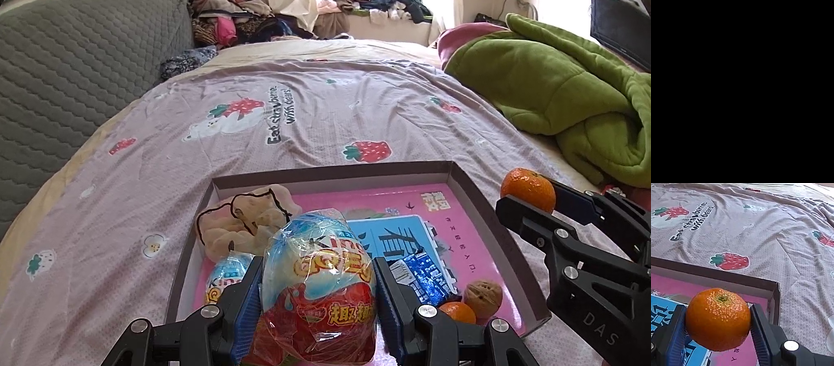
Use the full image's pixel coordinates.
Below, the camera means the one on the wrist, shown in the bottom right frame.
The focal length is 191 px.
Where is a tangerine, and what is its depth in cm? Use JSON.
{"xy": [717, 319], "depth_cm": 10.1}
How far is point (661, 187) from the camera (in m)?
0.849
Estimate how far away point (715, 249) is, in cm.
40.8
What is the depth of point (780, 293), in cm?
25.1
